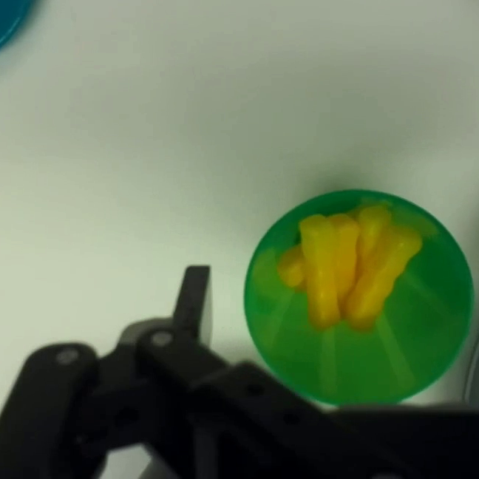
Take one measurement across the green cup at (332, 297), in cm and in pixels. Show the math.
Real size ~ 8.4 cm
Edges: (243, 297), (474, 297)
Size in pixels = 474 - 243 = 231 px
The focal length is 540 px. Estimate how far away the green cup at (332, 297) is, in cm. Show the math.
Distance = focal length * real size / size in pixels = 540 * 8.4 / 231 = 19.6 cm
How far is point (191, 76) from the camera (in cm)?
25.7
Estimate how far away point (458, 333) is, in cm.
18.9
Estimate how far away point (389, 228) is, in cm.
21.2
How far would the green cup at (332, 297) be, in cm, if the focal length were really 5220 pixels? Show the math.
Distance = focal length * real size / size in pixels = 5220 * 8.4 / 231 = 189.8 cm
